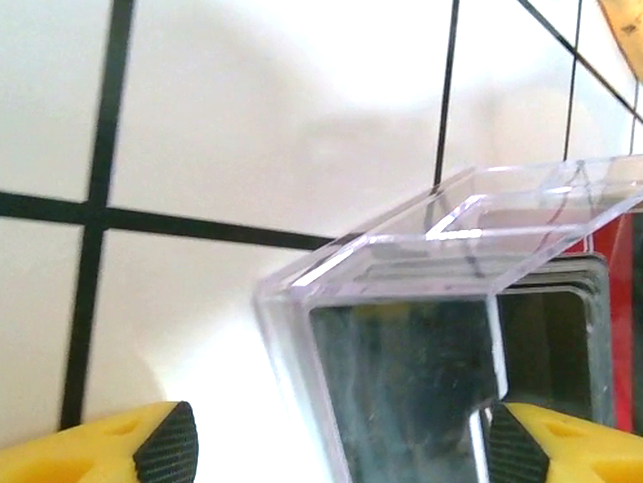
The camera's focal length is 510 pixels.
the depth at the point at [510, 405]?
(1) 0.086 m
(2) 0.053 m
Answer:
(1) 0.086 m
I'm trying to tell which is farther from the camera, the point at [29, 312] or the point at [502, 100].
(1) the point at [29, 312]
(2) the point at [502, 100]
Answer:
(2) the point at [502, 100]
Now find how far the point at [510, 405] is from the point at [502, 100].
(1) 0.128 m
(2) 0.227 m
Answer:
(1) 0.128 m
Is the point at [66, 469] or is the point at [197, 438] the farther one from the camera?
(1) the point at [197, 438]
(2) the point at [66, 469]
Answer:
(1) the point at [197, 438]
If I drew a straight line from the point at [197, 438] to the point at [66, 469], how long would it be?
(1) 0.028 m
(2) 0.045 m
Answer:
(1) 0.028 m
